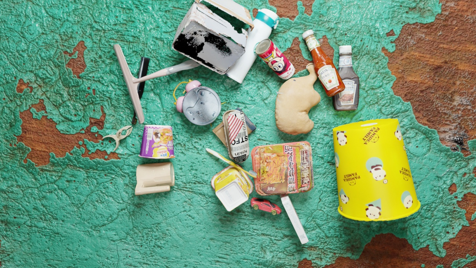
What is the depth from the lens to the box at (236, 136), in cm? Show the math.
Edge pixels: (232, 109), (240, 162)
Real span parallel to the image plane ≈ 16.6 cm
Span in the image = √((240 - 232)² + (162 - 109)²) = 54 px
Focal length ≈ 340 px
Depth = focal length · real span / span in the image = 340 · 16.6 / 54 = 104.5 cm
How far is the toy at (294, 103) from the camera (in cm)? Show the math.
Edge pixels: (309, 63), (296, 134)
Real span parallel to the image plane ≈ 22.0 cm
Span in the image = √((309 - 296)² + (134 - 63)²) = 72 px
Depth = focal length · real span / span in the image = 340 · 22.0 / 72 = 103.9 cm
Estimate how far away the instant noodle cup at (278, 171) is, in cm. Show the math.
Edge pixels: (252, 168), (313, 168)
Real span parallel to the image plane ≈ 19.1 cm
Span in the image = 313 - 252 = 61 px
Depth = focal length · real span / span in the image = 340 · 19.1 / 61 = 106.5 cm
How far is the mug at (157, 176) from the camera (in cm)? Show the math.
Edge pixels: (136, 177), (174, 177)
Real span parallel to the image plane ≈ 12.0 cm
Span in the image = 174 - 136 = 38 px
Depth = focal length · real span / span in the image = 340 · 12.0 / 38 = 107.4 cm
